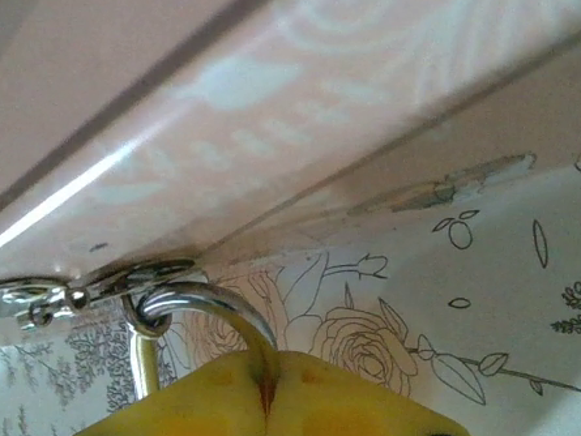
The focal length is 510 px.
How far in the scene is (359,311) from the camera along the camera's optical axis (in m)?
0.119

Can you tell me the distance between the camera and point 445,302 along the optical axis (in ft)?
0.350

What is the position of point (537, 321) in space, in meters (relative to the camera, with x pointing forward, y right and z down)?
(0.096, 0.045, 0.019)

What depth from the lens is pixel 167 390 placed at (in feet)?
0.251

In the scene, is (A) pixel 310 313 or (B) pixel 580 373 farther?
(A) pixel 310 313

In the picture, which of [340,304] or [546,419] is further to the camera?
[340,304]

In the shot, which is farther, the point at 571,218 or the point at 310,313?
the point at 310,313

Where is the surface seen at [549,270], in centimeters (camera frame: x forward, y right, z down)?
(9.5, 4.6, 0.9)

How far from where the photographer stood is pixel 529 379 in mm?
97

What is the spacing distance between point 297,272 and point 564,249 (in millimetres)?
60

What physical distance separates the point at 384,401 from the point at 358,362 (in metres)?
0.046

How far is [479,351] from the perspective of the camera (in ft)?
0.336

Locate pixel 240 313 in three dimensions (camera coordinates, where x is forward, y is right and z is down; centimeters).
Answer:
(8.5, -0.8, 1.6)

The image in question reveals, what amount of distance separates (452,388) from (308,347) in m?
0.035

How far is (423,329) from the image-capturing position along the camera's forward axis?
109 millimetres

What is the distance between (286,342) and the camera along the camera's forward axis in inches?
5.18

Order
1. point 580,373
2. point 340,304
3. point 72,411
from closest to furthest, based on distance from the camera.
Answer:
point 580,373 → point 340,304 → point 72,411

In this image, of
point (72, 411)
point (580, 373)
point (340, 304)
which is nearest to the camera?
point (580, 373)

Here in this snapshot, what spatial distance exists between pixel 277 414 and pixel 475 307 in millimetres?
51

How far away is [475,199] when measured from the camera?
102 millimetres

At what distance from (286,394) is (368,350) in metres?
0.047

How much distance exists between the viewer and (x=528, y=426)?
9.7 cm
